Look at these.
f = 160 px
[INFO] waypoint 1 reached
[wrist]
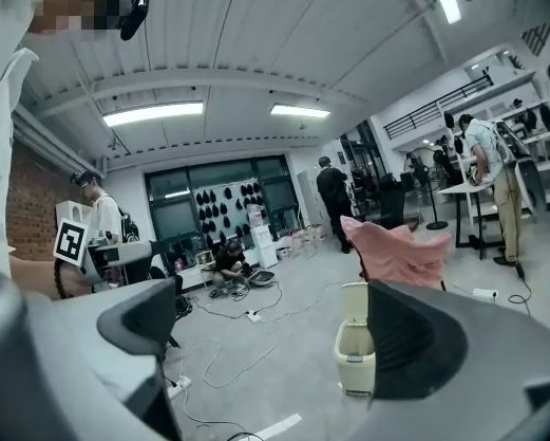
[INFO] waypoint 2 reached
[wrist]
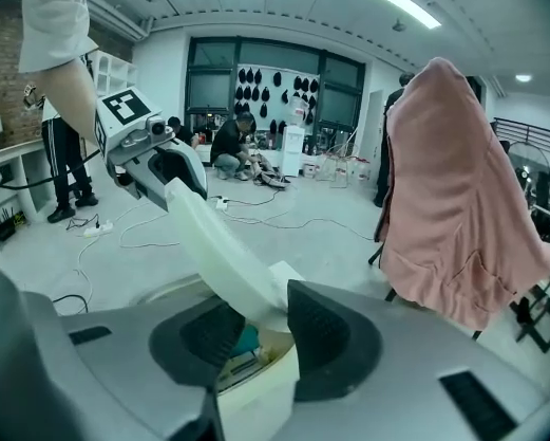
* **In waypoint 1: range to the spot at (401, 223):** 5.2 ft
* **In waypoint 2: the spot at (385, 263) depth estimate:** 1.7 ft
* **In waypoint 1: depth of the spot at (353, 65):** 5.6 ft
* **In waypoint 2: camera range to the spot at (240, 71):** 7.4 ft
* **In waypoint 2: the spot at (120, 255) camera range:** 2.4 ft
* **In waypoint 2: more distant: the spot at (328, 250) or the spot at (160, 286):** the spot at (328, 250)
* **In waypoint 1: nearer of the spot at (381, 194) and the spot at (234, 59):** the spot at (234, 59)
